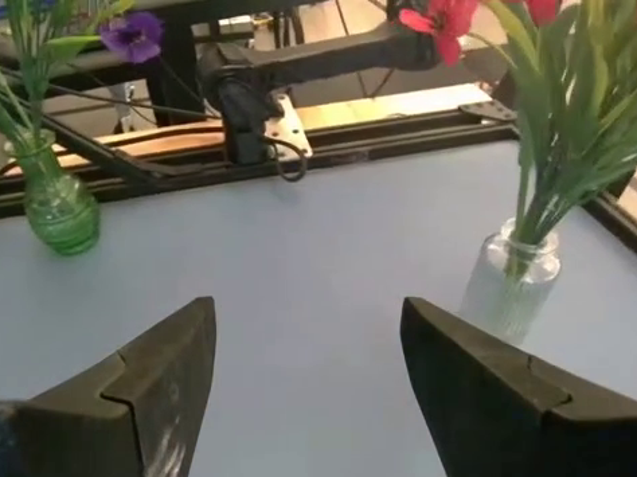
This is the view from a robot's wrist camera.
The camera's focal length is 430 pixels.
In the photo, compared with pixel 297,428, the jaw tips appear higher.
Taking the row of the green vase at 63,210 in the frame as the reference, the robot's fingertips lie below it.
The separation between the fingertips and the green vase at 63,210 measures 41.9 centimeters.
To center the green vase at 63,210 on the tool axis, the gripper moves 23.0 centimeters left and 7.1 centimeters down.
